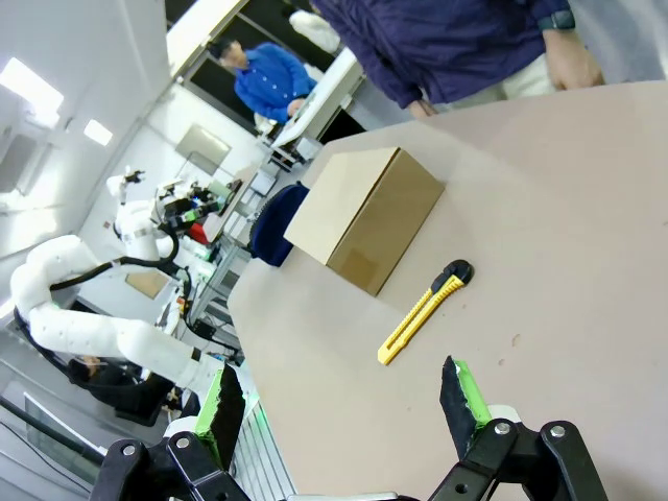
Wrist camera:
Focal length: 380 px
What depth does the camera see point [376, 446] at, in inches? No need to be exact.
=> 14
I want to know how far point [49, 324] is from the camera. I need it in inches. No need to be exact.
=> 31
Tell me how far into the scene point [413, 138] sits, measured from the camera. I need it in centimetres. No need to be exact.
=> 68
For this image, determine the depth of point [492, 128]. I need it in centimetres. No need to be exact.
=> 48
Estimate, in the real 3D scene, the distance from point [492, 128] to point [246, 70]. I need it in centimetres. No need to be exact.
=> 210
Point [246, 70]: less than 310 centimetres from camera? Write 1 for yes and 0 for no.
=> 1
